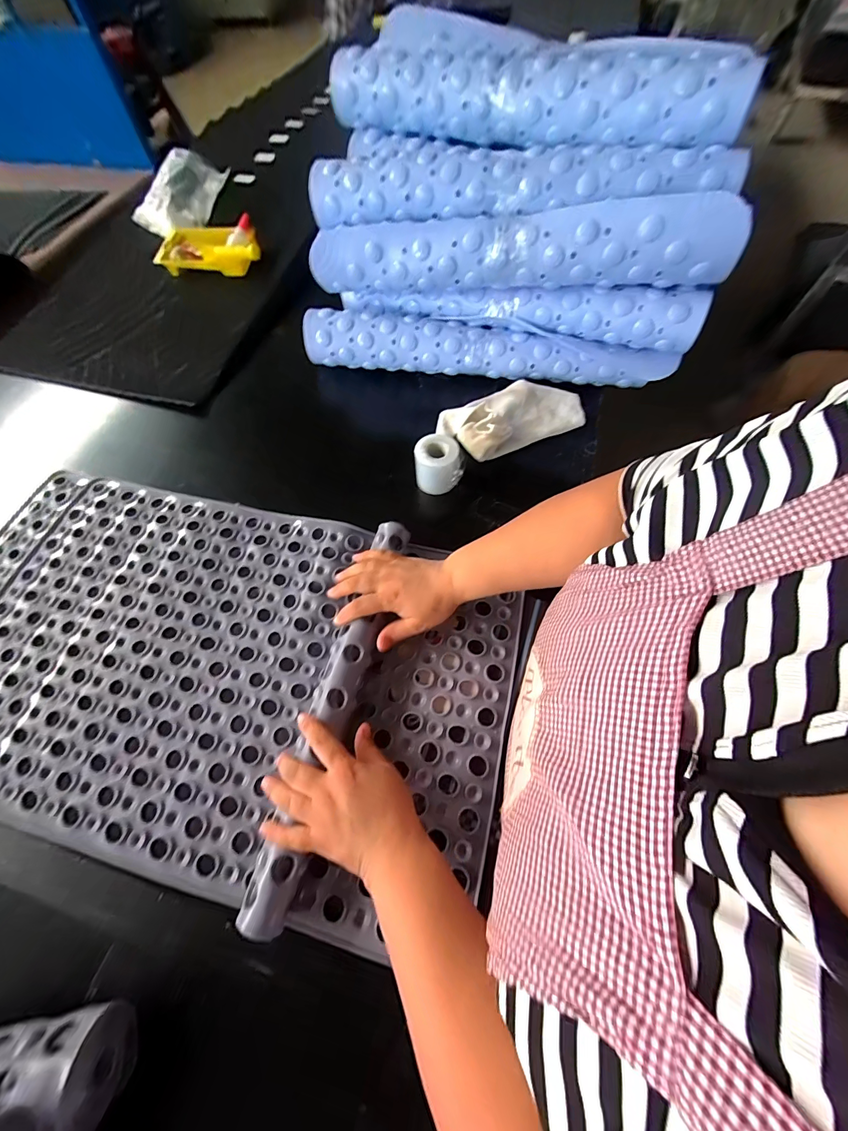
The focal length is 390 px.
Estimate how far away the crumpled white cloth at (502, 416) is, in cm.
65.0
